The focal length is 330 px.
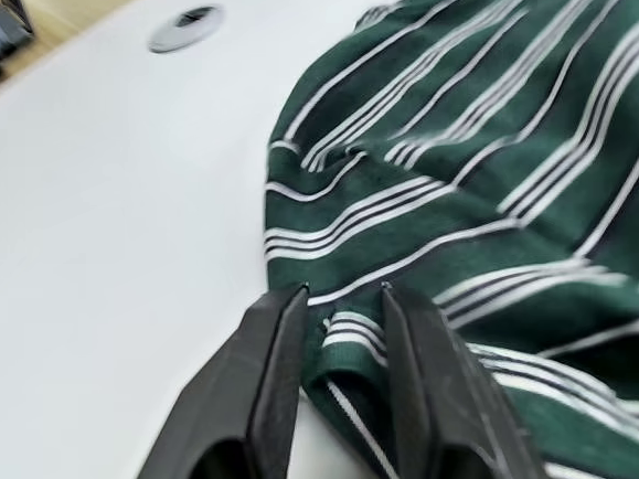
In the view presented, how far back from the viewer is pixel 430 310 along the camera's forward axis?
0.236 feet

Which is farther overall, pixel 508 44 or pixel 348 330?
pixel 508 44

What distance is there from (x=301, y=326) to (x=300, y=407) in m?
0.030

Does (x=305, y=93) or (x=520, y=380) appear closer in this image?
(x=520, y=380)

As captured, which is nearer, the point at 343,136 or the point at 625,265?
the point at 625,265

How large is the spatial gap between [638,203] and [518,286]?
0.158 ft

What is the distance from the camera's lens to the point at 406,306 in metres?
0.074

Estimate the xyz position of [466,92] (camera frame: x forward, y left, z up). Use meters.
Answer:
(0.141, -0.061, 0.061)

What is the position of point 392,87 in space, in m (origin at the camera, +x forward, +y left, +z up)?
(0.154, -0.033, 0.069)

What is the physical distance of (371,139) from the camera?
0.459 ft

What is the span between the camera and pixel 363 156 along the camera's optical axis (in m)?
0.133

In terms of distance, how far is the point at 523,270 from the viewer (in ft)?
0.296

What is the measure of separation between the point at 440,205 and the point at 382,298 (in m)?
0.044

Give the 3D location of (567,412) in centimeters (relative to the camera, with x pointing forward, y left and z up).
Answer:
(7.3, -5.8, -4.0)

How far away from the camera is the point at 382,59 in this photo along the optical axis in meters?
0.162

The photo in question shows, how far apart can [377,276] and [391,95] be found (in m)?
0.091

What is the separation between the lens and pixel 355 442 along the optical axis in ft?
0.276

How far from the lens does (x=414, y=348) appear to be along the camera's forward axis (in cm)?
6.4

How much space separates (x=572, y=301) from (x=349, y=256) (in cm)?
6.2

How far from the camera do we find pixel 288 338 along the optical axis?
72 millimetres

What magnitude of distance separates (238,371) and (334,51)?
0.522 ft
